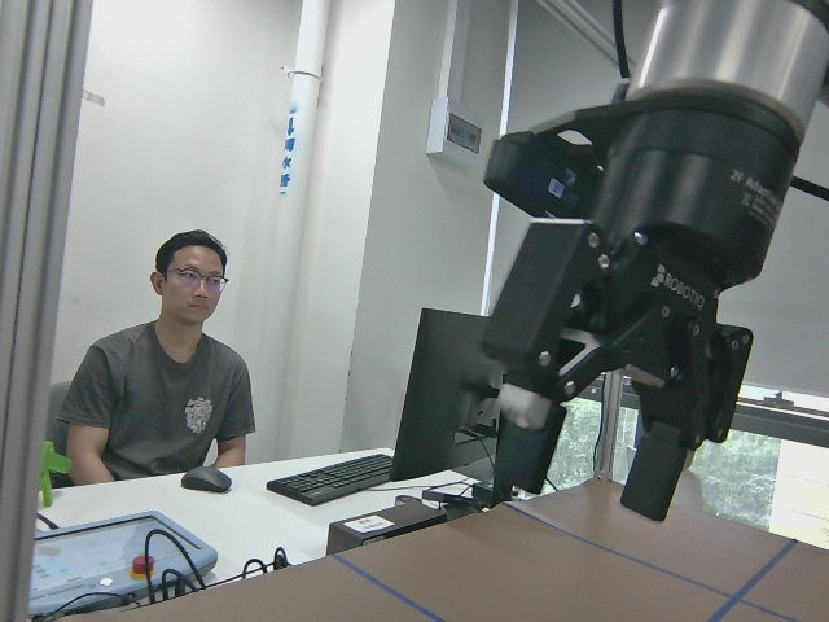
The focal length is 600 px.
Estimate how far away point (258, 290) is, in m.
2.644
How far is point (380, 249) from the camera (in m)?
2.426
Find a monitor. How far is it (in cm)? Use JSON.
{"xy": [447, 430], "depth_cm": 116.6}
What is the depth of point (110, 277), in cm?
222.0
